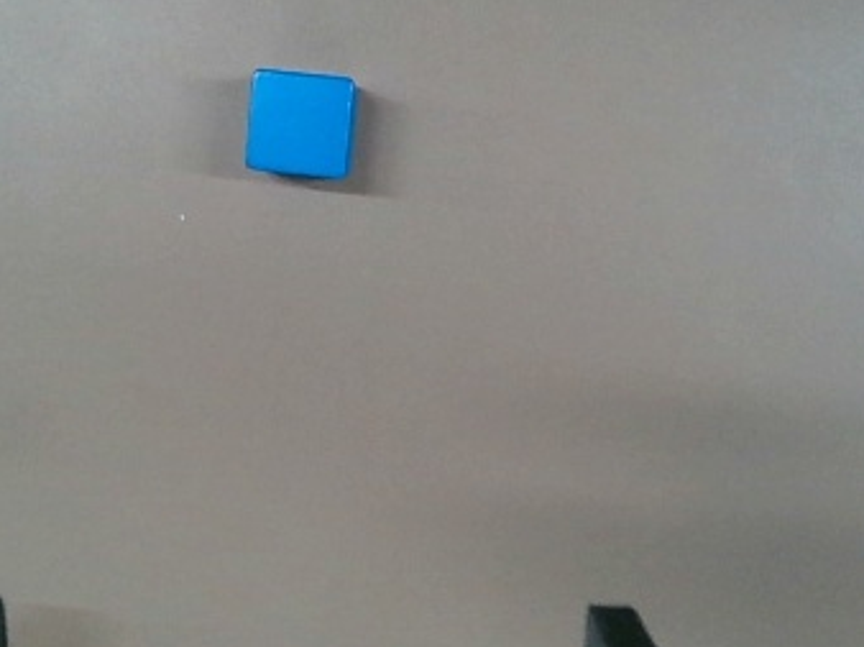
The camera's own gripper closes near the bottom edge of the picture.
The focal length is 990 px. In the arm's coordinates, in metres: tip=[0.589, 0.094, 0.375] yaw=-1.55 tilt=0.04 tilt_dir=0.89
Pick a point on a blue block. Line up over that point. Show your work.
Blue block: at (300, 113)
Where the gripper would land: (368, 317)
Error right in the image ≈ -0.031 m
Error up in the image ≈ 0.108 m
Image right, in the arm's axes = (cos(yaw), sin(yaw)) = (cos(-1.55), sin(-1.55)) = (0.021, -1.000)
Image up, in the arm's axes = (-sin(yaw), cos(yaw)) = (1.000, 0.021)
Move = error right * image right + error up * image up = -0.031 * (0.021, -1.000) + 0.108 * (1.000, 0.021) = (0.107, 0.033) m
Goal = tip + move = (0.589, 0.094) + (0.107, 0.033) = (0.696, 0.127) m
Length of the move = sqrt(0.107^2 + 0.033^2) = 0.112 m
Lined up already (within 0.02 m)? 0.112 >= 0.02, so no
